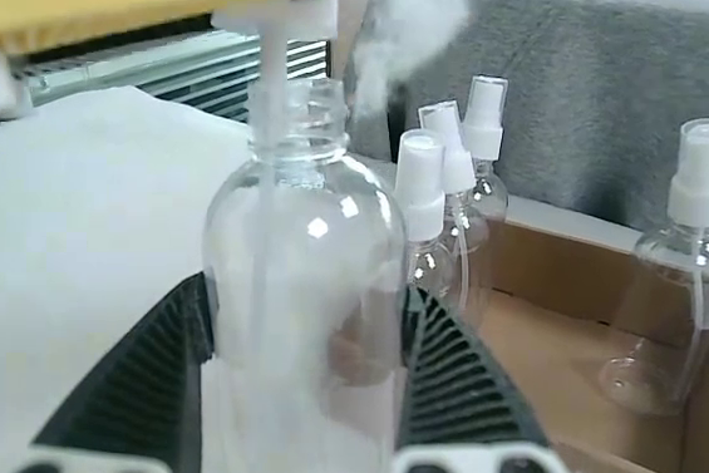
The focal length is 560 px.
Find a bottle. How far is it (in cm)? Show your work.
Location: (305, 231)
Endpoints: (208, 296), (403, 296)
Apparent span = 403 - 208 = 195 px
Actual span: about 4.2 cm
Distance from the camera = focal length * actual span / apparent span = 560 * 4.2 / 195 = 12.1 cm
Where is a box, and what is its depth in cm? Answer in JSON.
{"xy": [562, 262], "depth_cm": 34.0}
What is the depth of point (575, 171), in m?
0.452
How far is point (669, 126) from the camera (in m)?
0.407
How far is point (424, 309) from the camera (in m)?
0.121
